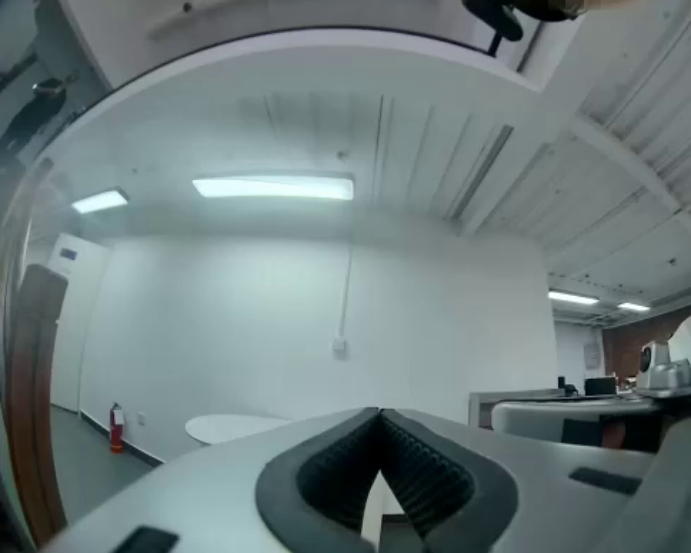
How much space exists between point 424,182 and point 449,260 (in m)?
0.711

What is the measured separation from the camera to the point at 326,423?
84 millimetres

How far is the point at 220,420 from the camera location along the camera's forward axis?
3.554 ft

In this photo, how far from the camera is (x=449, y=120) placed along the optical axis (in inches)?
45.03

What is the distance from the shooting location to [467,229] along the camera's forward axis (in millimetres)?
1785

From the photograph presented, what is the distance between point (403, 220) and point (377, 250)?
421 millimetres

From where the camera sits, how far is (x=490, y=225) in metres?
1.916

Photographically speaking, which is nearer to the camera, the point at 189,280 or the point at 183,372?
the point at 183,372

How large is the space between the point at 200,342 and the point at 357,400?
1.328 metres

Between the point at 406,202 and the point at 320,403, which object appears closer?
the point at 320,403

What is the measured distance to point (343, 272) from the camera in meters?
1.756

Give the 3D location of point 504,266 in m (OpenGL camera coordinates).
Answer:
(1.518, 0.133, -1.732)

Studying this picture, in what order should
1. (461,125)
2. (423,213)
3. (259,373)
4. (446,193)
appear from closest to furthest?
(461,125) < (259,373) < (446,193) < (423,213)

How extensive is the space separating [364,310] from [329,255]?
22.24 inches

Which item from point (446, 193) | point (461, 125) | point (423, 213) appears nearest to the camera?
point (461, 125)

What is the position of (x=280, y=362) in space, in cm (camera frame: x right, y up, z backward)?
(-48.9, -61.6, -148.8)

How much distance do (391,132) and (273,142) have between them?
0.849 m

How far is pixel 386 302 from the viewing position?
5.372 ft

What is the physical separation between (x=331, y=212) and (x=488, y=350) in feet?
6.070

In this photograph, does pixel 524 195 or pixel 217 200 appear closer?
pixel 524 195

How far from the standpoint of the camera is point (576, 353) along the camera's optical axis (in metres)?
2.541

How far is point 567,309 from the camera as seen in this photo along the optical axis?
2580mm

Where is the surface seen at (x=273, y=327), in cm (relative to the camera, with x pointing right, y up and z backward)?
(-55.6, -38.2, -159.3)
